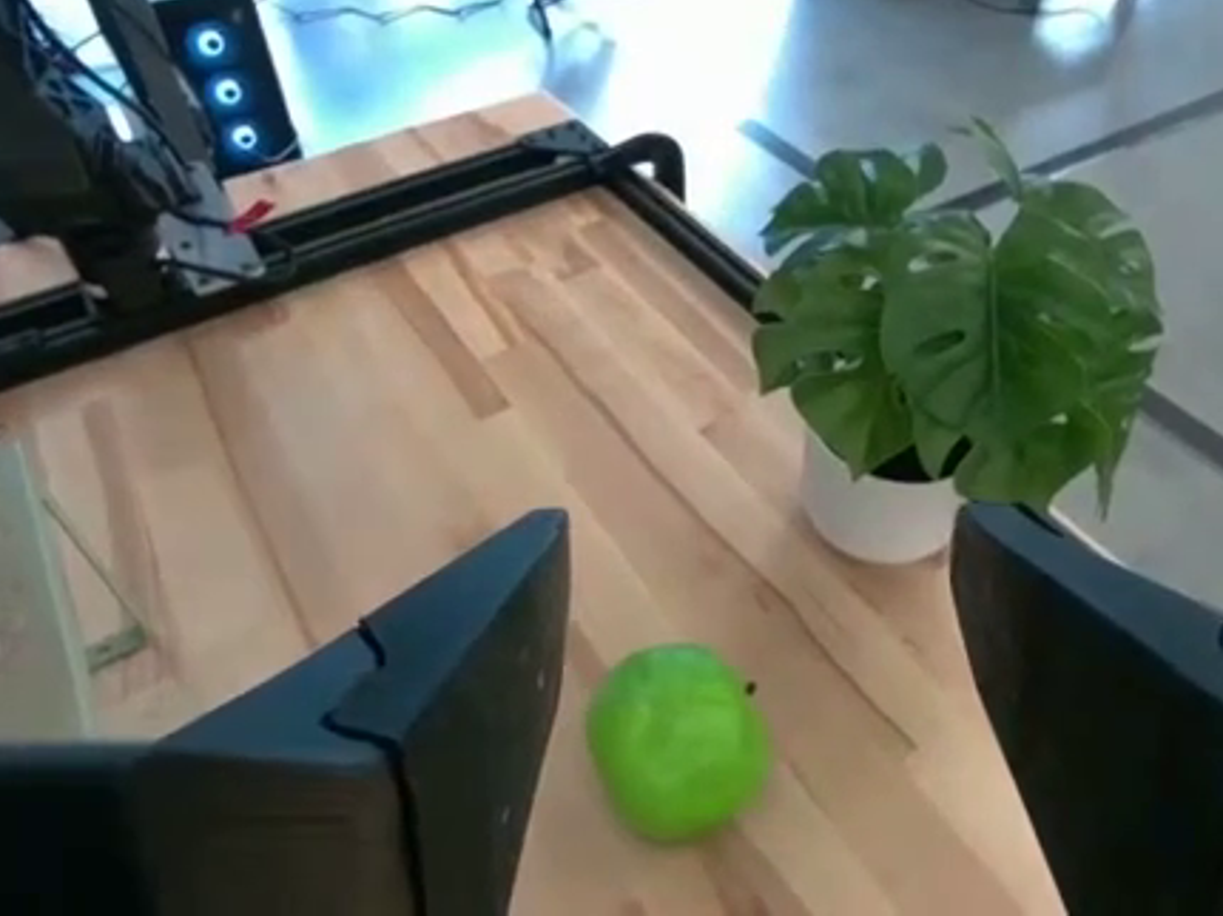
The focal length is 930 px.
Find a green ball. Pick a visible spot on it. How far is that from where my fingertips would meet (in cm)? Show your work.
Where the fingertips would meet: pixel (784, 556), depth ≈ 10.9 cm
Green ball: pixel (678, 732), depth ≈ 37.0 cm
Forward = object depth − fingertip depth = 37.0 − 10.9 = 26.1 cm
Right of the fingertips ≈ -1.7 cm
Down from the fingertips ≈ 11.5 cm
Total distance = √(forward² + right² + down²) = √(26.1² + (-1.7)² + 11.5²) = 28.6 cm
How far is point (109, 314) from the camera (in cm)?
63.7
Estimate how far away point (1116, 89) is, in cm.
281.4
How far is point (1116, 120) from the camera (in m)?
2.67
